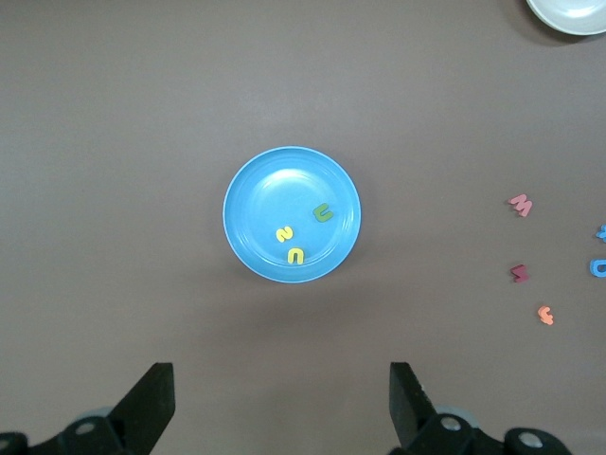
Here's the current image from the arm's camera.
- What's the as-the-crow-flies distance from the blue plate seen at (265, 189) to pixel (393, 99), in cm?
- Somewhere around 22.8 centimetres.
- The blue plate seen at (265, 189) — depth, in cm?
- Roughly 53.9 centimetres from the viewpoint.
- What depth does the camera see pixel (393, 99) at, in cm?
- That's 53.4 centimetres.
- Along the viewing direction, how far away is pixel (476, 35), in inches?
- Pixel (476, 35) sits about 20.7 inches away.
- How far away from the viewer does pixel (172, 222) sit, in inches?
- About 21.5 inches from the camera.
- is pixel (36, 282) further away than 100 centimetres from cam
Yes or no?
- no
